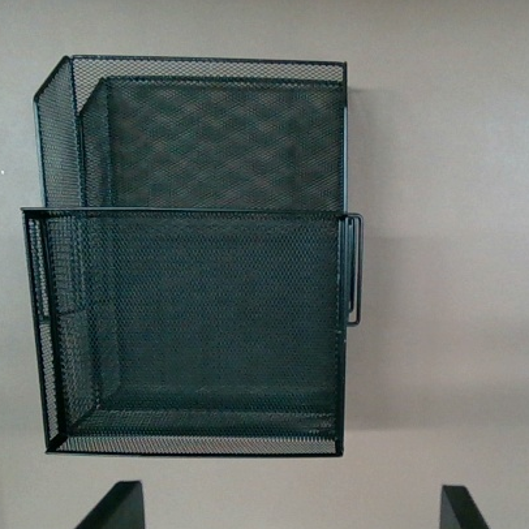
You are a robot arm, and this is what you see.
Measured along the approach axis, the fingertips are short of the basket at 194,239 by fifteen inches.
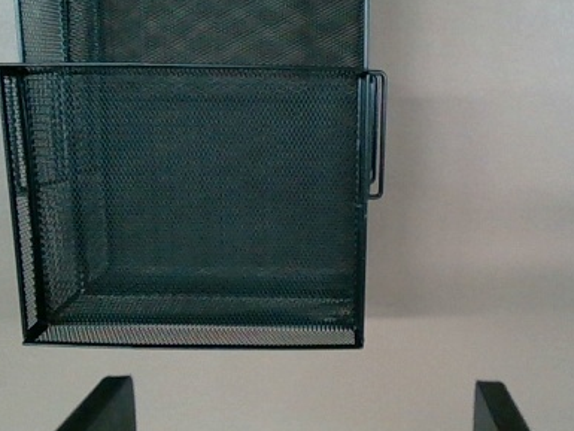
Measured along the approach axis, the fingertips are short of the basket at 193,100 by fifteen inches.
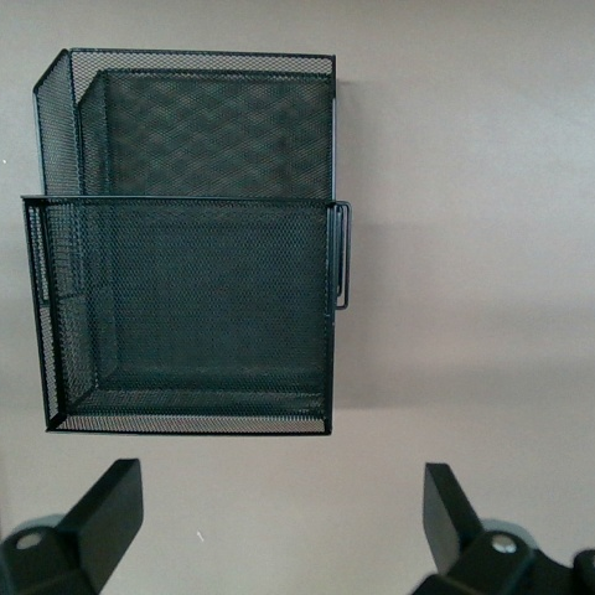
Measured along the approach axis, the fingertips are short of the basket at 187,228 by fifteen inches.
